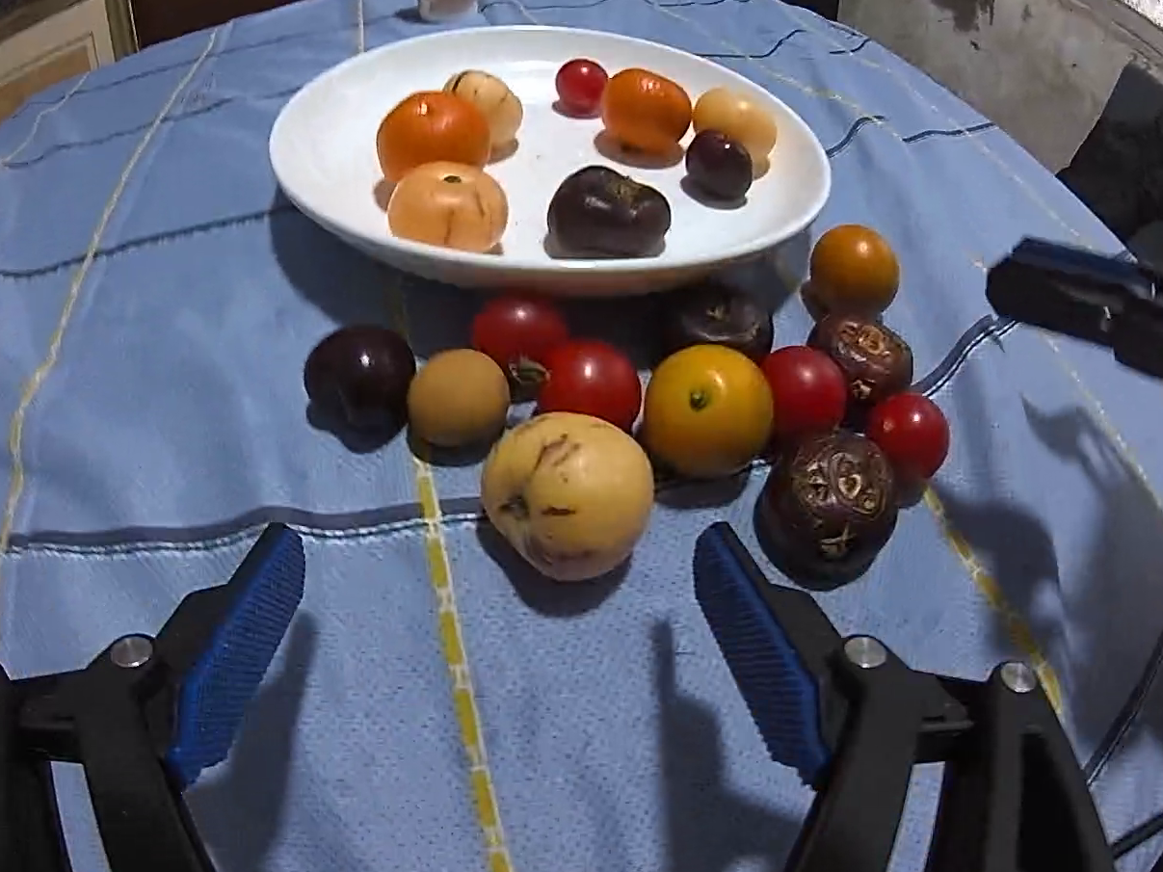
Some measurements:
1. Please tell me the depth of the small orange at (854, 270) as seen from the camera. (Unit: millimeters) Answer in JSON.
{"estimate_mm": 191}
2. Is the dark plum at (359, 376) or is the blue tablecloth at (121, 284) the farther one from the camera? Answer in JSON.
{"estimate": "blue tablecloth"}
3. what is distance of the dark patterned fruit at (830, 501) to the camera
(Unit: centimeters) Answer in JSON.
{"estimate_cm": 13.6}
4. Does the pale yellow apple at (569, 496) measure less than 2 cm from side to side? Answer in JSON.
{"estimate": false}
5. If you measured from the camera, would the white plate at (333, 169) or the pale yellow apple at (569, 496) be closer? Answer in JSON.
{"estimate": "pale yellow apple"}
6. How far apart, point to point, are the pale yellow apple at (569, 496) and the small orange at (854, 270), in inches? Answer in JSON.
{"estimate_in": 5.9}
